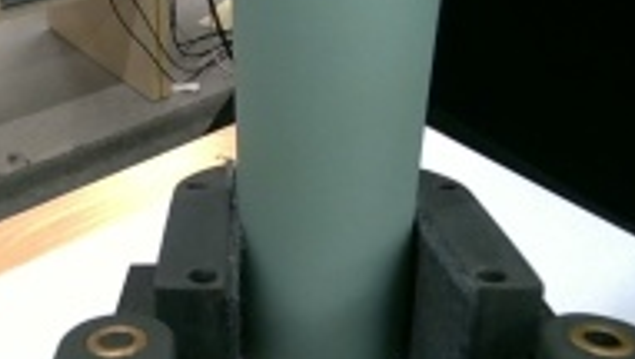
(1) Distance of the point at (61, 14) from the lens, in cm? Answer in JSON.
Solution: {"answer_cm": 208.6}
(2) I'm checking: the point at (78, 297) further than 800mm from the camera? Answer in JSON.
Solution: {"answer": false}
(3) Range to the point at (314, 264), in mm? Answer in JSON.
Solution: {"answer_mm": 87}
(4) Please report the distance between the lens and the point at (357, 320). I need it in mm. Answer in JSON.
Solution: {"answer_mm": 91}
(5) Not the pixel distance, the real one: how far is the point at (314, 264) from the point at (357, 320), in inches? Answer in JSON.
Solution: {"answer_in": 0.4}
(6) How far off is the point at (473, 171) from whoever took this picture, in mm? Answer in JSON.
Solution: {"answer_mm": 620}
